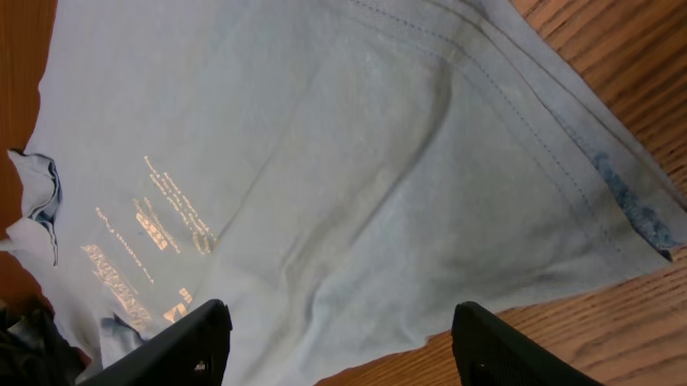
how much sideways and how much vertical for the gripper to target the cloth seen at (349, 165)
Answer in a sentence.
=> Translate 0.4 centimetres right and 0.4 centimetres up.
I want to know how far the cloth seen at (349, 165) is from the camera. Answer in a sentence.
=> It's roughly 19.4 centimetres from the lens.
